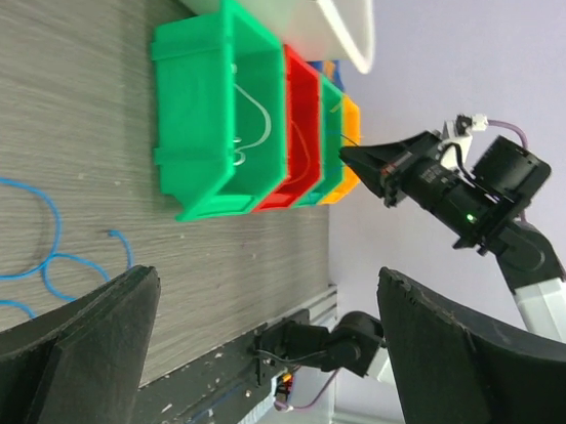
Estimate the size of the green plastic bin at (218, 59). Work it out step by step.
Physical span ≈ 17.9 cm
Edges: (216, 13), (222, 215)
Apparent span = √((222 - 216)² + (215 - 13)²) = 202 px
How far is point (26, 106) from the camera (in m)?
0.245
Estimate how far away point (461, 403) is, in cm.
8.4
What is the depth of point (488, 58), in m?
0.781
